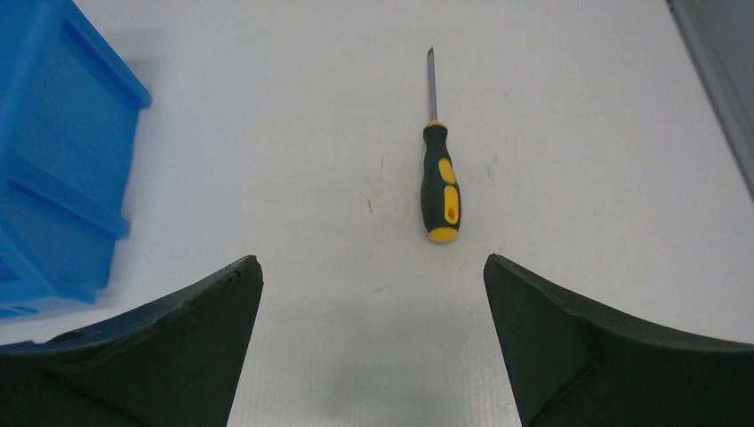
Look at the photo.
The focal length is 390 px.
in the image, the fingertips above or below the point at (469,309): above
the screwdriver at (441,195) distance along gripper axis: 0.107 m
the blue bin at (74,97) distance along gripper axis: 0.163 m
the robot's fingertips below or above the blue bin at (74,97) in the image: below
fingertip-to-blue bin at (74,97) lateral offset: left: 0.221 m
